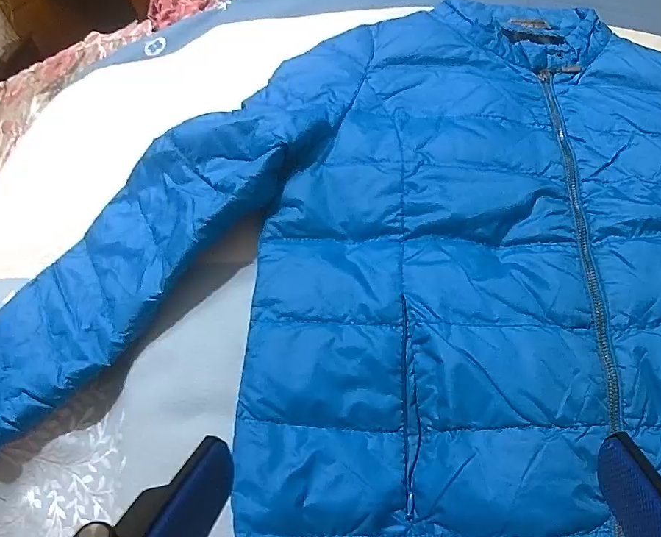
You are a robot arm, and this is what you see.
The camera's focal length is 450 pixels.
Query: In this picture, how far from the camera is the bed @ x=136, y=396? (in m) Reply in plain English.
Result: Somewhere near 0.307 m.
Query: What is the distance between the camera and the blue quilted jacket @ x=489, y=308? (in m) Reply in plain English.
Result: It's roughly 0.263 m from the lens.
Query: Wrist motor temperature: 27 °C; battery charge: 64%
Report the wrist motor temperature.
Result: The wrist motor temperature is 27 °C.
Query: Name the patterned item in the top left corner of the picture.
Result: It is a piece of pink and red floral fabric.
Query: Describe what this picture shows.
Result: A blue quilted jacket with a front zipper lies spread out on pale, patterned bedding, with the gripper's two dark and blue fingers at the bottom and some pink floral fabric at the top left.
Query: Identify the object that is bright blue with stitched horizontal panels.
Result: It is a quilted jacket.
